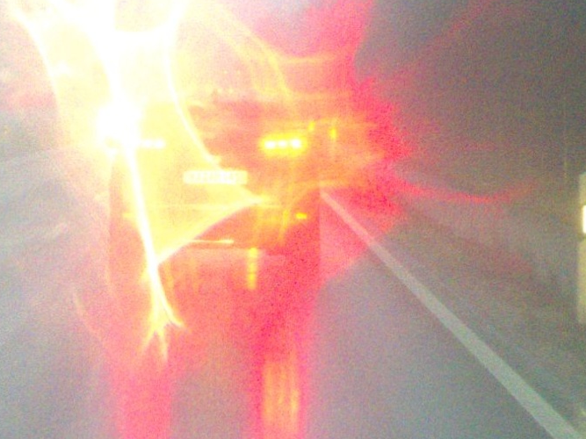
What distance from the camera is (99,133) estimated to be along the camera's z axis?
23.7m

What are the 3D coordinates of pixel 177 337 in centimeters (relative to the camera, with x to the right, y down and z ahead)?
(-91, 92, 2374)

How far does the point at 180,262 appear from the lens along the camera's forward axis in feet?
78.2

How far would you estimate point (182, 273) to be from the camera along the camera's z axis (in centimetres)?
2382

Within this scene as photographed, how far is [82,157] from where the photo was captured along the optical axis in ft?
78.1

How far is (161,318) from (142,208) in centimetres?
87

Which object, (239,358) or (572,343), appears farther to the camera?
(239,358)

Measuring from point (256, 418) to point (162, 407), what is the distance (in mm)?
761

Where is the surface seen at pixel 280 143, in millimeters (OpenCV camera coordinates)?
(-99, -597, 23822)

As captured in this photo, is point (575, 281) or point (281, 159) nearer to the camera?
point (575, 281)

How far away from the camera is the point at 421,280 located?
2393 centimetres

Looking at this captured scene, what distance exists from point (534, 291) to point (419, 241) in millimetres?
3491

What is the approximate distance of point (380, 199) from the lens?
2384cm

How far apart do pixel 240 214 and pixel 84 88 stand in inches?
64.6

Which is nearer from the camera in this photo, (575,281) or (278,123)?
(575,281)

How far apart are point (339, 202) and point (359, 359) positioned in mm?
1247

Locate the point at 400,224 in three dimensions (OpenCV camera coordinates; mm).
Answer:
(848, 34, 23761)

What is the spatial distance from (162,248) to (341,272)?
144 cm

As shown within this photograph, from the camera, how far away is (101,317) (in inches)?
939

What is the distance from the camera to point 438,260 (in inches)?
949

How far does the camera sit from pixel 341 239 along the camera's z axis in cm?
2385
